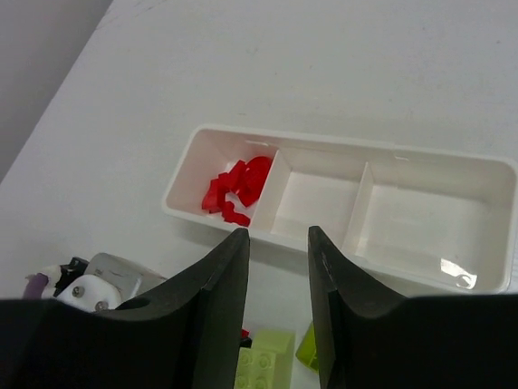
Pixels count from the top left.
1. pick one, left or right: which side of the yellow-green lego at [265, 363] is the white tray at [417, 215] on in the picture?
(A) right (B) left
A
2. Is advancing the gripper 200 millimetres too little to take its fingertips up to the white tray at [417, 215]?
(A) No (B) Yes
A
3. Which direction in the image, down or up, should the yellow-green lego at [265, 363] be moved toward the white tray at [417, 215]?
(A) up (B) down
A
